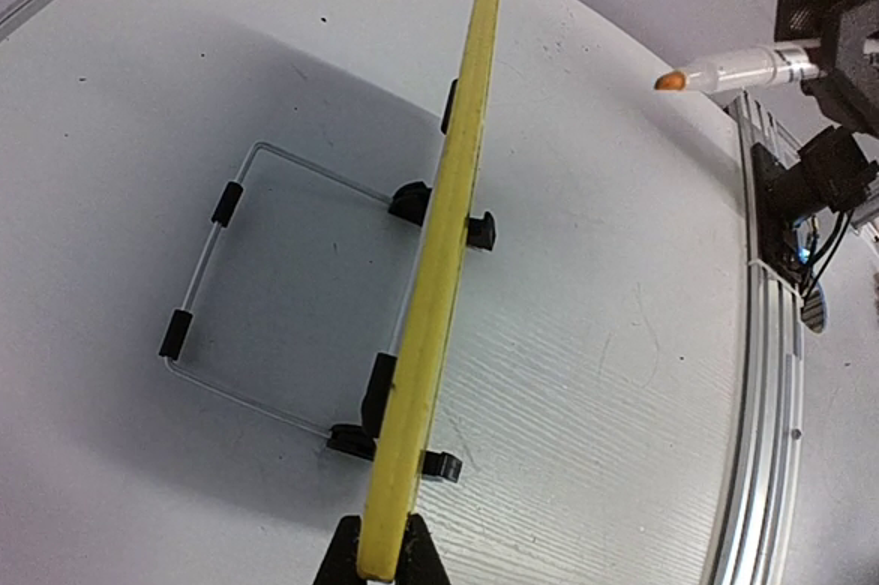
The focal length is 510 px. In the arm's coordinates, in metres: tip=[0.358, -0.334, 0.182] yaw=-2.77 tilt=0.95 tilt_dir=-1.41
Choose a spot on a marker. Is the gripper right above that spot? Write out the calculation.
Marker: at (737, 69)
Where the gripper would land: (292, 517)
Gap right in the picture ≈ 0.054 m
Gap up in the picture ≈ 0.079 m
Picture right, in the arm's axes = (cos(yaw), sin(yaw)) = (cos(-2.77), sin(-2.77)) = (-0.932, -0.363)
Picture up, in the arm's axes = (-sin(yaw), cos(yaw)) = (0.363, -0.932)
Move = gap right × picture right + gap up × picture up = 0.054 × (-0.932, -0.363) + 0.079 × (0.363, -0.932) = (-0.022, -0.093) m
Target = tip + move = (0.358, -0.334) + (-0.022, -0.093) = (0.336, -0.427) m
Length of the move = √((-0.022)² + (-0.093)²) = 0.096 m
Lined up (within 0.02 m)? 0.096 ≥ 0.02, so no
